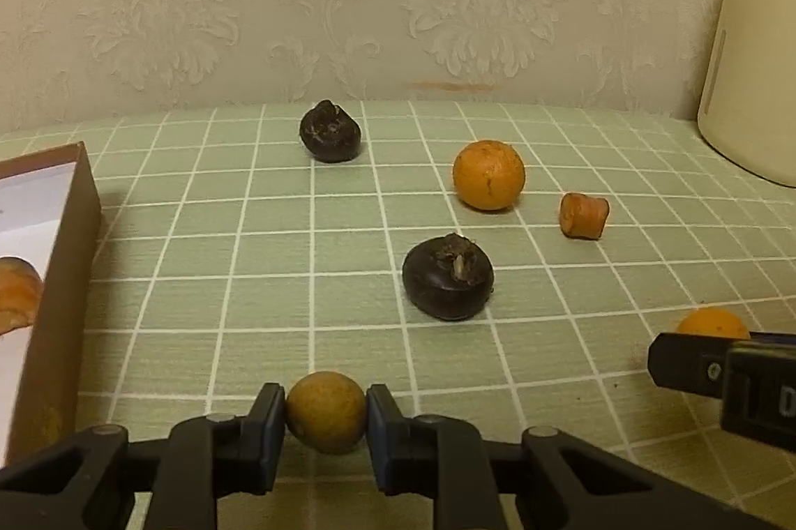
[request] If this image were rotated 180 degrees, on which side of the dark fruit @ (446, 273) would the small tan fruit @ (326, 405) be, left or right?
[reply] right
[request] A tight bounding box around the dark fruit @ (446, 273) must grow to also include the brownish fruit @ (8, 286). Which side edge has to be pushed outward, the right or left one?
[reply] left
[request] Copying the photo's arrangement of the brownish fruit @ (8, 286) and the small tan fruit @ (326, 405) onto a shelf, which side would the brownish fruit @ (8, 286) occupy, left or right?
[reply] left
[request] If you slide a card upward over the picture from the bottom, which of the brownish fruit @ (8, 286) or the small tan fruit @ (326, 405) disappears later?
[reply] the brownish fruit
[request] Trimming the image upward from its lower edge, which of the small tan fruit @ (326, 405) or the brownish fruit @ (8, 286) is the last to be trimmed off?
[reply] the brownish fruit
